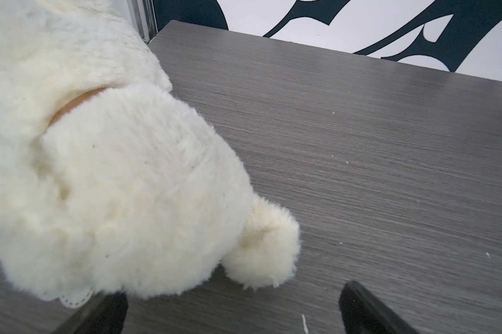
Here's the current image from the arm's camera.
Question: State the distance between the gripper fingertips and the white plush toy at x=89, y=180. I need it in cm.
Answer: 7.0

